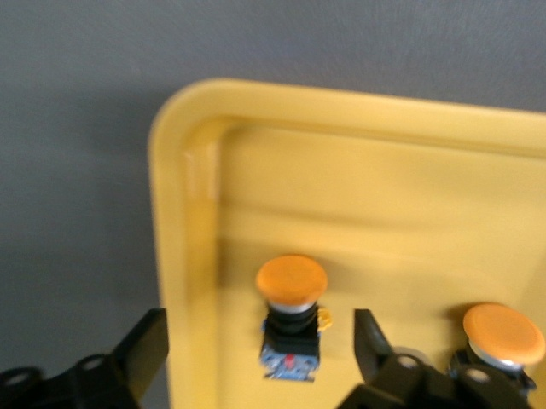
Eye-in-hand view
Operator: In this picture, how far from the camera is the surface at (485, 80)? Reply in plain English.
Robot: In this image, the depth of the surface at (485, 80) is roughly 15.6 centimeters.
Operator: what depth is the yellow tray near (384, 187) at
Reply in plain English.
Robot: The estimated depth of the yellow tray near (384, 187) from the camera is 18.0 centimeters.
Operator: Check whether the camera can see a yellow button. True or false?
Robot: true
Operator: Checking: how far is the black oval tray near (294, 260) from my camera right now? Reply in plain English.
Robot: There isn't a black oval tray in this view.
